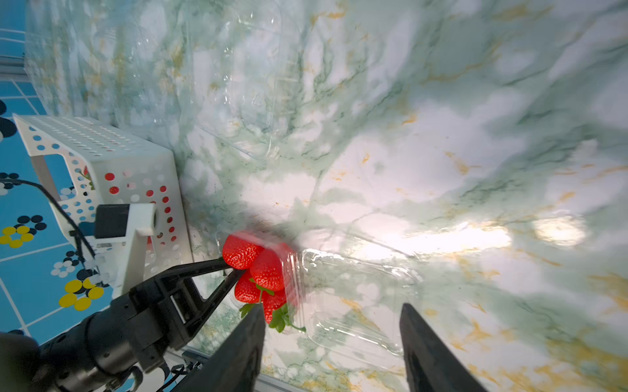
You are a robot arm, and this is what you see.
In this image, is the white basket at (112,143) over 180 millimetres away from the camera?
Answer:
Yes
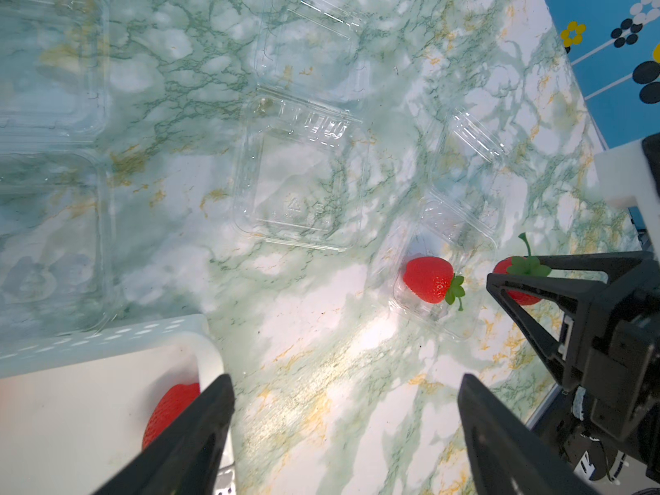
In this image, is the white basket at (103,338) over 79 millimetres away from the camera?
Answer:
Yes
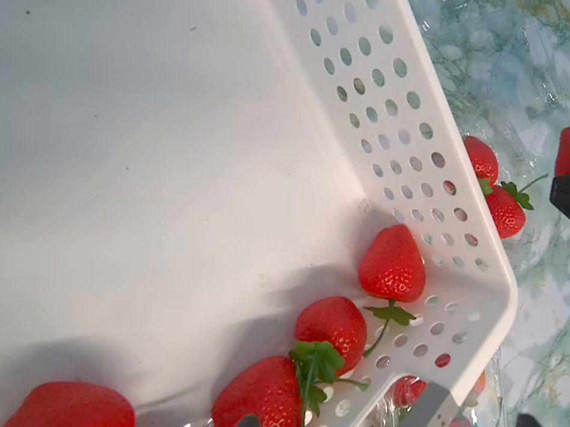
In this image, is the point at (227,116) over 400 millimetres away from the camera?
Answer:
No
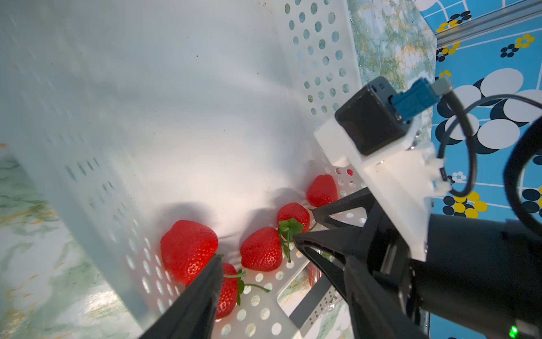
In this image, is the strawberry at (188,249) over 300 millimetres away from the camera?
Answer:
No
